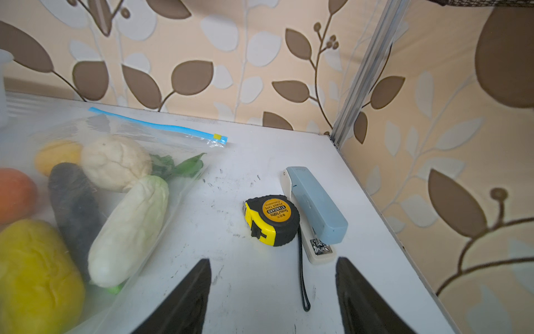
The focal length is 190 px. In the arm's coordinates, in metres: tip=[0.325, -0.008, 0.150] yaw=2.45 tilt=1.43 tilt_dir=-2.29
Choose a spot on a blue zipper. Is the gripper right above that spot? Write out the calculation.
Blue zipper: at (215, 137)
Spot straight below the gripper: below the image
Error right in the image ≈ -0.089 m
Error up in the image ≈ 0.277 m
Image right, in the arm's axes = (cos(yaw), sin(yaw)) = (cos(2.45), sin(2.45)) = (-0.770, 0.638)
Image up, in the arm's axes = (-sin(yaw), cos(yaw)) = (-0.638, -0.770)
Move = error right * image right + error up * image up = -0.089 * (-0.770, 0.638) + 0.277 * (-0.638, -0.770) = (-0.108, -0.270) m
Goal = tip + move = (0.325, -0.008) + (-0.108, -0.270) = (0.217, -0.278) m
Distance to move = sqrt((-0.108)^2 + (-0.270)^2) = 0.291 m
Lined up (within 0.02 m)? 0.291 >= 0.02, so no
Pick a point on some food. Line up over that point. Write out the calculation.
Food: at (60, 294)
Spot straight below the gripper: below the image
Error right in the image ≈ -0.150 m
Error up in the image ≈ 0.020 m
Image right, in the arm's axes = (cos(yaw), sin(yaw)) = (cos(2.45), sin(2.45)) = (-0.770, 0.638)
Image up, in the arm's axes = (-sin(yaw), cos(yaw)) = (-0.638, -0.770)
Move = error right * image right + error up * image up = -0.150 * (-0.770, 0.638) + 0.020 * (-0.638, -0.770) = (0.103, -0.111) m
Goal = tip + move = (0.325, -0.008) + (0.103, -0.111) = (0.428, -0.119) m
Distance to move = sqrt(0.103^2 + (-0.111)^2) = 0.151 m
Already lined up (within 0.02 m)? 0.151 >= 0.02, so no
